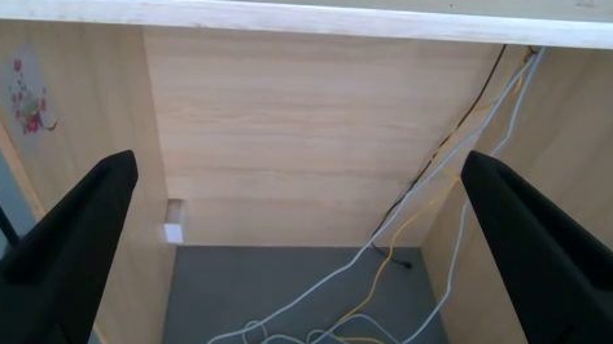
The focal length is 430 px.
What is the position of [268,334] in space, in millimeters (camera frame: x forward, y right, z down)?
(1104, -95, 418)

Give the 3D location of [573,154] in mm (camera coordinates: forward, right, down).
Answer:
(786, 453, -28)

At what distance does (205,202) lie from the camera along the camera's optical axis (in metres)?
1.100

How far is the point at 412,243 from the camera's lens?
1315mm

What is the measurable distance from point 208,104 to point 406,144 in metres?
0.459

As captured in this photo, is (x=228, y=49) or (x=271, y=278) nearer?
(x=228, y=49)

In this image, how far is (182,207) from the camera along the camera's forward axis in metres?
1.071

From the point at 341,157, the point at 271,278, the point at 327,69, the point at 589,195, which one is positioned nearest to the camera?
the point at 589,195

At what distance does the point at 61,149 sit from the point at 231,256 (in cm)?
82.7

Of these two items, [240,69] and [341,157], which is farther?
[341,157]

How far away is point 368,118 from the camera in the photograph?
3.174 feet

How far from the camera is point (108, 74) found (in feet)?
1.956

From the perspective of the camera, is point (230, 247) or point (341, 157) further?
point (230, 247)

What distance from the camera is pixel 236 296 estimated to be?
1.158m

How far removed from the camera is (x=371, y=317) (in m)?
1.171

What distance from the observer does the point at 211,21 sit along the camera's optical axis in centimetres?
27.5

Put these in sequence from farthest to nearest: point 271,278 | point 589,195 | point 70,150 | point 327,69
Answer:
point 271,278 > point 327,69 > point 589,195 > point 70,150

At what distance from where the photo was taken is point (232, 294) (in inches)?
45.76

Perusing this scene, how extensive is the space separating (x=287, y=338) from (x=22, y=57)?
3.027 ft

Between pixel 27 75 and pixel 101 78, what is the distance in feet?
0.649

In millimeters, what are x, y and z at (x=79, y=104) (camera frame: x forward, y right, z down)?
(496, -263, -78)

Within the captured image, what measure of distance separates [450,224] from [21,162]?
1.017 m

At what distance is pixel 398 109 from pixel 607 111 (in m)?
0.358
